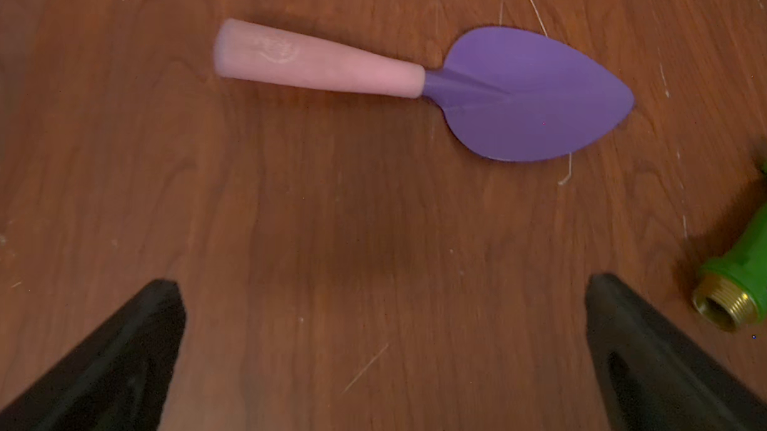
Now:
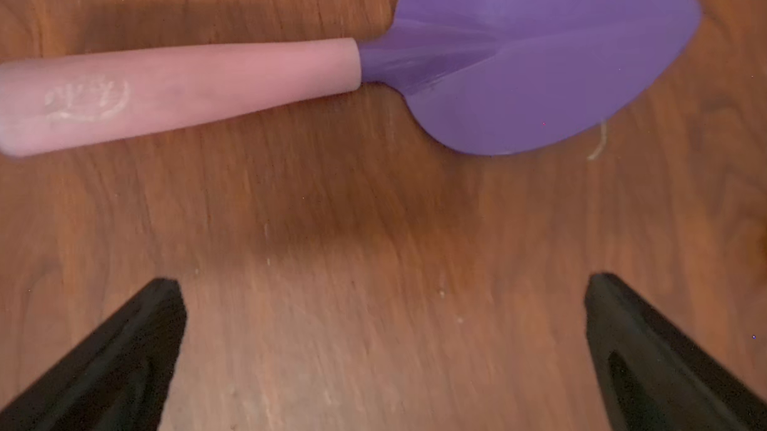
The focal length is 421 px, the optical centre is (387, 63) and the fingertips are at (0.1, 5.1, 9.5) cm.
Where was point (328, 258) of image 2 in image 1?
[378, 207]
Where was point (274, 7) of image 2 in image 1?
[369, 38]
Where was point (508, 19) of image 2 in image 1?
[516, 77]
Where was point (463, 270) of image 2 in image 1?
[467, 238]
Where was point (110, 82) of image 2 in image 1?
[289, 43]
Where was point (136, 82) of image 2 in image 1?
[302, 48]
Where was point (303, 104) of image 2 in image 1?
[381, 99]
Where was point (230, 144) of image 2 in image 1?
[325, 115]
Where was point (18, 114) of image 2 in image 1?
[238, 44]
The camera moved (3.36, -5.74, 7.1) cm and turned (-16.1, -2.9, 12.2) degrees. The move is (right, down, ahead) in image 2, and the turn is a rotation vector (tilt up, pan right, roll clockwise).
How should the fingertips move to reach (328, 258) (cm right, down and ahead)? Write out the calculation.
Same point in image 1: (378, 207)
Lens distortion: small
Without the rotation = (378, 207) rotated by (16.1, 2.9, -12.2) degrees = (416, 81)
Parallax in y = 81 - 258 = -177 px
Pixels from centre = 81 - 63 = 18 px
Depth = (focal length * move down - pixels from centre * move ahead) / parallax = (421 * (-5.74) - 18 * 7.1) / (-177) = (-2416.54 - 127.8) / (-177) = -2544.34 / (-177) = 14.4 cm
Right of the camera ≈ -2.0 cm
Down from the camera ≈ 6.2 cm
From the fingertips = (right, down, depth) - fingertips = (-2.0, 6.2, 14.4) - (0.1, 5.1, 9.5) = (-2.1, 1.1, 4.9) cm
If I closed now, would that point be between the fingertips? no
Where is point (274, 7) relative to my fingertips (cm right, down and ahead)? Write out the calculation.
Same point in image 1: (369, 38)
Lens distortion: small
Without the rotation = (369, 38) rotated by (16.1, 2.9, -12.2) degrees = (372, -83)
Parallax in x = 372 - 274 = 98 px
Pixels from centre = 372 - 387 = -15 px
Depth = (focal length * move right - pixels from centre * move ahead) / parallax = (421 * 3.36 - (-15) * 7.1) / 98 = (1414.56 - (-106.5)) / 98 = 1521.06 / 98 = 15.5 cm
Right of the camera ≈ -4.1 cm
Down from the camera ≈ -1.9 cm
From the fingertips = (right, down, depth) - fingertips = (-4.1, -1.9, 15.5) - (0.1, 5.1, 9.5) = (-4.2, -7.0, 6.0) cm
If I closed now, would that point be between the fingertips? no
